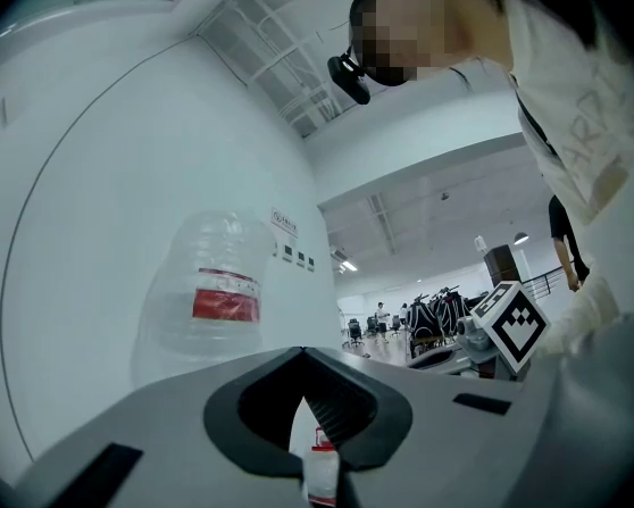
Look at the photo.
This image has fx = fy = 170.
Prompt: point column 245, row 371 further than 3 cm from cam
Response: yep

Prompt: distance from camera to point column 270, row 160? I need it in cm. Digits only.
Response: 114.7

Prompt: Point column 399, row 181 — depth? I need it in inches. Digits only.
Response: 59.2

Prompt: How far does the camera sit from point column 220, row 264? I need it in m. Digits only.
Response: 0.332

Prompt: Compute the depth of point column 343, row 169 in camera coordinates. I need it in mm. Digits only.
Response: 1684

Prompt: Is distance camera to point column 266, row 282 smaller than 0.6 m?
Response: nope

